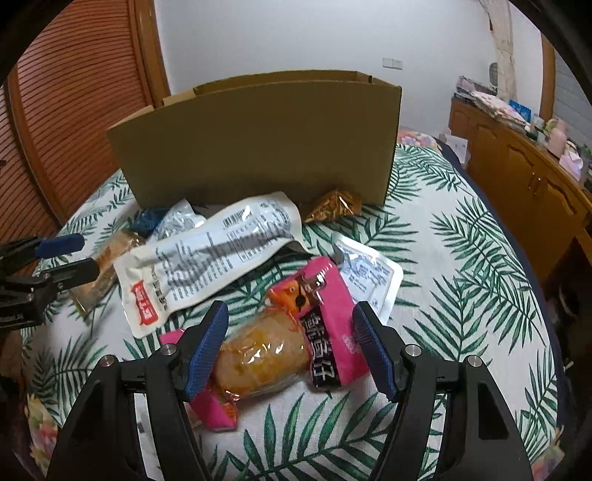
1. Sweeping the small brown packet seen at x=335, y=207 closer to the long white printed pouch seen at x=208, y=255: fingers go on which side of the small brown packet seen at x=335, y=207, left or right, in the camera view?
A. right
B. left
A
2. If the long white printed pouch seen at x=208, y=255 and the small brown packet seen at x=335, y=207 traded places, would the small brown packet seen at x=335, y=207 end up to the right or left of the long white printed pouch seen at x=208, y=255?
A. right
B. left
B
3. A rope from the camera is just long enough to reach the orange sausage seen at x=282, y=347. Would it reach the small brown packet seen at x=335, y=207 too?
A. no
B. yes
A
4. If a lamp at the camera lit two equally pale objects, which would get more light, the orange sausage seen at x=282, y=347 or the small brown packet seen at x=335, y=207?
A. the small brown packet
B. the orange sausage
B
